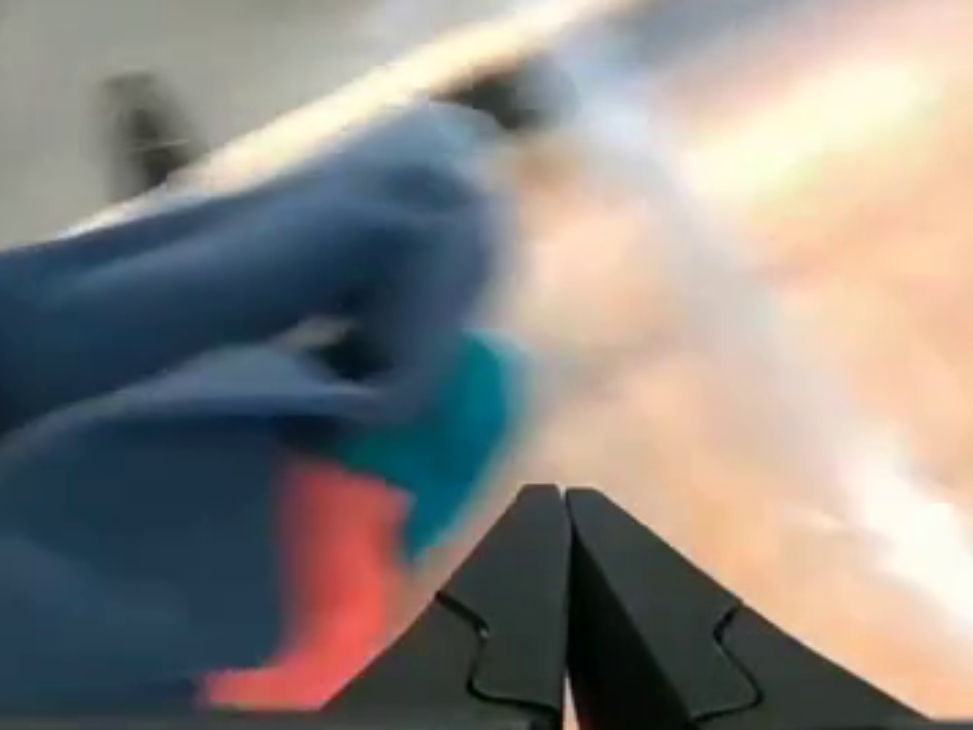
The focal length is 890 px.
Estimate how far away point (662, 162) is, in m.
0.316
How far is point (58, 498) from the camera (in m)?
0.216
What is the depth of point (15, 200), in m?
1.181
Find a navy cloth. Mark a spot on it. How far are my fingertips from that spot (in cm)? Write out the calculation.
Where the fingertips would meet: at (561, 544), depth: about 11.0 cm
Navy cloth: at (64, 518), depth: about 21.7 cm
Ahead = object depth - fingertip depth = 21.7 - 11.0 = 10.7 cm
Right of the fingertips: about -11.2 cm
Down from the fingertips: about 1.2 cm
Distance = sqrt(ahead^2 + right^2 + down^2) = sqrt(10.7^2 + (-11.2)^2 + 1.2^2) = 15.5 cm
